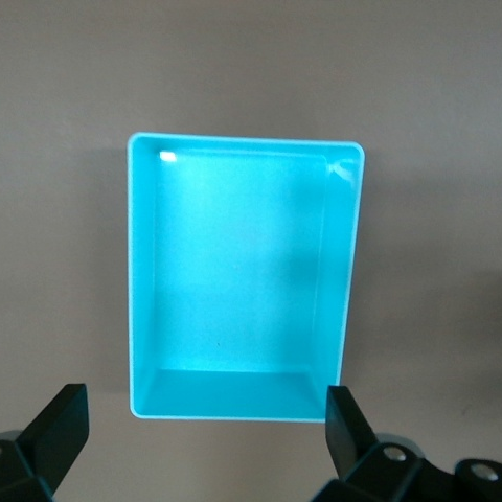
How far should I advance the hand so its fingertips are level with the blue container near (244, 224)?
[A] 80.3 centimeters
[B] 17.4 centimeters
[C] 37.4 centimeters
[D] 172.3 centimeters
C
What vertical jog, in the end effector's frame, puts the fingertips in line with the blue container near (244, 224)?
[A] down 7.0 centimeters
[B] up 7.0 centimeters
B
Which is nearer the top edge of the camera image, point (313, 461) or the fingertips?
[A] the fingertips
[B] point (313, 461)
A
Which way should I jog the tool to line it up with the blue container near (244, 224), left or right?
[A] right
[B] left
A
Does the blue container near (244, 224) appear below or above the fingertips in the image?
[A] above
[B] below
A
